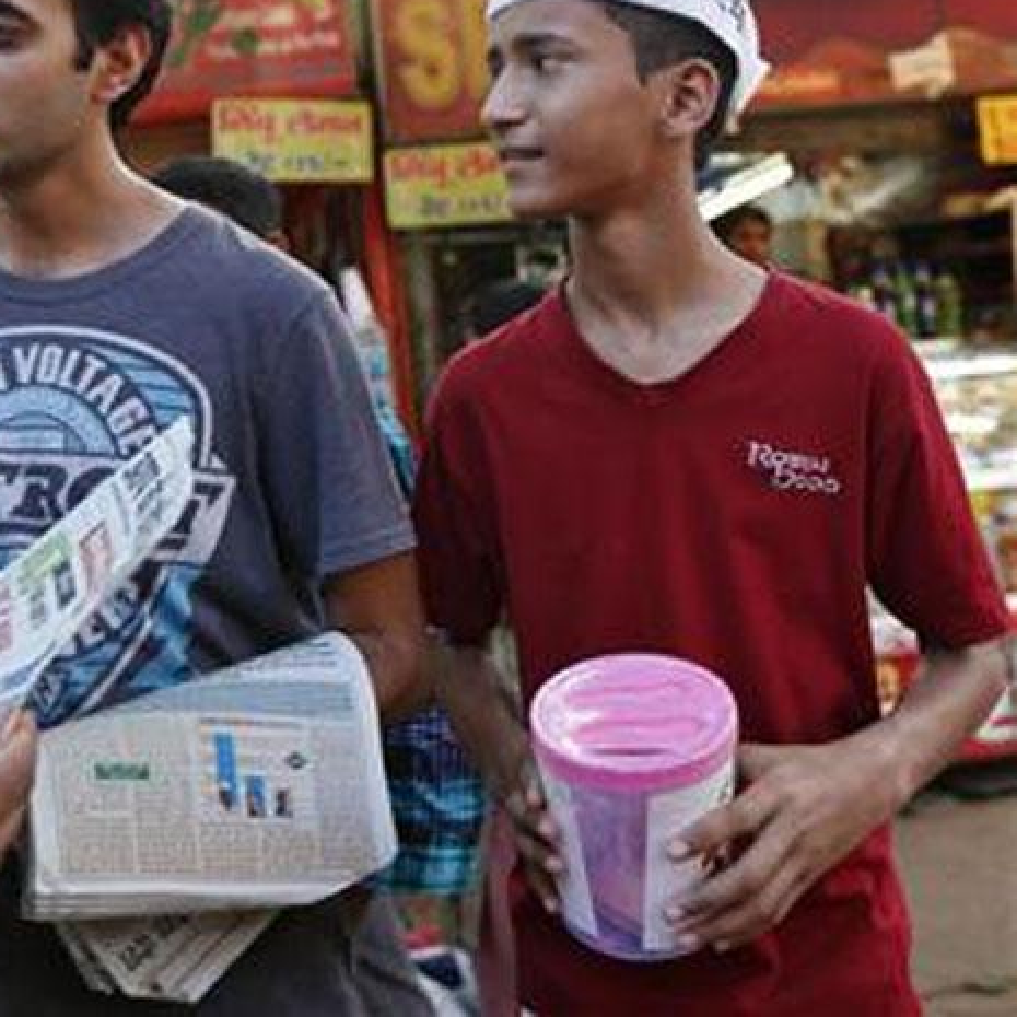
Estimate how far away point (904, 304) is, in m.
7.41
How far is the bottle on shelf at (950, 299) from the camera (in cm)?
745.3
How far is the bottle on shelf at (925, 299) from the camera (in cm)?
744.5
